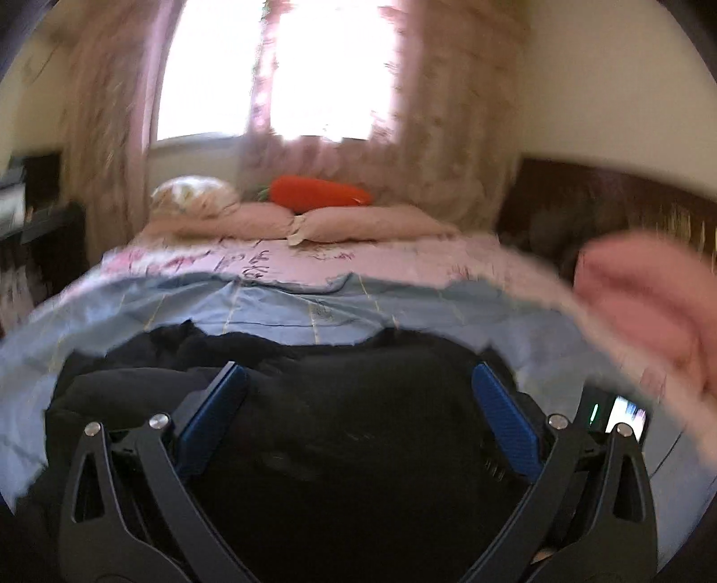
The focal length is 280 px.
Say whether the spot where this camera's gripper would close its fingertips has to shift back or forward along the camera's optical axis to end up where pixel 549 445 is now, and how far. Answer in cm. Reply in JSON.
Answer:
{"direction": "back", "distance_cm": 7.5}

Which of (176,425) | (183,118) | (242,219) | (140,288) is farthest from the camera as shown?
(183,118)

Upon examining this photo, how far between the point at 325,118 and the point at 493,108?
3.308 feet

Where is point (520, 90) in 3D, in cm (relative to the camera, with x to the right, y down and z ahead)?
(105.3, -127.0, 122.2)

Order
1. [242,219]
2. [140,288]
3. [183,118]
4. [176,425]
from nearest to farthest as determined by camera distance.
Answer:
[176,425] < [140,288] < [242,219] < [183,118]

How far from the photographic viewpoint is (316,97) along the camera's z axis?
1.115 m

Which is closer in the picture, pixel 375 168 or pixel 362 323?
pixel 362 323

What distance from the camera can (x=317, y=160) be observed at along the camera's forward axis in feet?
4.149

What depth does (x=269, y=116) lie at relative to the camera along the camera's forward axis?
3.634ft

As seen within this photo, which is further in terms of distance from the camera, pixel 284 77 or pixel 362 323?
pixel 284 77

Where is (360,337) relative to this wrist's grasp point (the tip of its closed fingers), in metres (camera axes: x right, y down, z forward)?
(0.005, 0.048, 0.315)

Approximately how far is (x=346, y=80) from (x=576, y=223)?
1209 millimetres

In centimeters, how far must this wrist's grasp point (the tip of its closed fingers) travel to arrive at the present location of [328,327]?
34.3

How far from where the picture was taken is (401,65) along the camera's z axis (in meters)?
1.104

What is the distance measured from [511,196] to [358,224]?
3.736ft

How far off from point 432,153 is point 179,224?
4.193ft

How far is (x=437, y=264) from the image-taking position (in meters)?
0.837

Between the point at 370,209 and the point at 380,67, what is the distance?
806mm

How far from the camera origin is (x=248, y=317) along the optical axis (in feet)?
1.536

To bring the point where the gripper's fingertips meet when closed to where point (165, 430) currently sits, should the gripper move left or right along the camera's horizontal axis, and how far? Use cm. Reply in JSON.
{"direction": "left", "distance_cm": 5.5}

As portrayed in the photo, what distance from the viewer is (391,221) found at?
3.596ft

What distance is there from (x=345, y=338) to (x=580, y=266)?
29.24 inches

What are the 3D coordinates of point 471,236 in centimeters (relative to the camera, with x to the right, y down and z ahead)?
(57.3, -25.3, 130.4)

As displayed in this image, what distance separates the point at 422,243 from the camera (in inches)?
41.61

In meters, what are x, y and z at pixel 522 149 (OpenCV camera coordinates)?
(1.067, -0.886, 1.397)

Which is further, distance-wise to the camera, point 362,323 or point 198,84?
point 198,84

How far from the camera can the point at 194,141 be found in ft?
3.638
